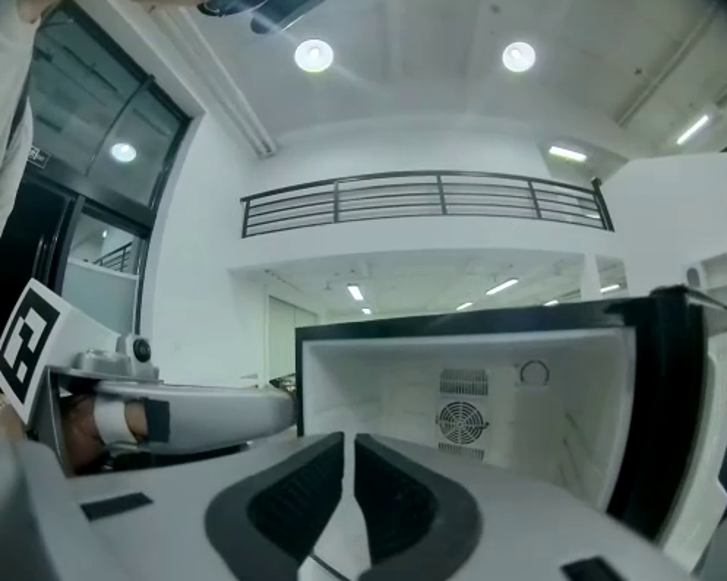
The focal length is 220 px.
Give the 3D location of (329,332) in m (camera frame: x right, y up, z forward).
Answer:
(-0.046, -0.057, 0.292)

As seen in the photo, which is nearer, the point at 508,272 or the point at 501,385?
the point at 501,385

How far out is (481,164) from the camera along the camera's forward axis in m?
3.23

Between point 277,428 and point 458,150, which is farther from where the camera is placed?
point 458,150

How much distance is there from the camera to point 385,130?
3.59 metres

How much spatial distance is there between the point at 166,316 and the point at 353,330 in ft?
8.89

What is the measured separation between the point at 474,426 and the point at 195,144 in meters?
3.93

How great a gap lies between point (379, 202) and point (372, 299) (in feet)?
9.78

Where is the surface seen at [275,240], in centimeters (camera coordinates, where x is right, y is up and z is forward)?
(-126.0, 74.4, 306.0)

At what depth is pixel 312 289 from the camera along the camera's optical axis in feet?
16.66

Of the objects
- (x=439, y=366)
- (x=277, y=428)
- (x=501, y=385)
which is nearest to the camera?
(x=277, y=428)

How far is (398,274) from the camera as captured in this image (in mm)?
4138

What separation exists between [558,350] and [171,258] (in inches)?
122.17

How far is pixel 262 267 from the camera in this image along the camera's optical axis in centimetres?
308.3

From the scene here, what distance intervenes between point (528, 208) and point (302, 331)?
4018 millimetres

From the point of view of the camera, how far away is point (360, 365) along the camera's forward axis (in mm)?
404

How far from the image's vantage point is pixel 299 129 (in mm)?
3589

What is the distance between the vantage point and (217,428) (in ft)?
0.25

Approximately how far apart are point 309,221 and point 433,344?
3368 mm

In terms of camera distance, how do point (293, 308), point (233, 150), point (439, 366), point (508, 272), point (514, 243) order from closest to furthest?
point (439, 366) < point (514, 243) < point (233, 150) < point (508, 272) < point (293, 308)

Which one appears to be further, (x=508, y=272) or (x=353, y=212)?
(x=508, y=272)

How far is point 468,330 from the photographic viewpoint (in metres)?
0.18

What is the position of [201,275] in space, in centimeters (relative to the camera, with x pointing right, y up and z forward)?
(-211.6, 24.9, 249.4)
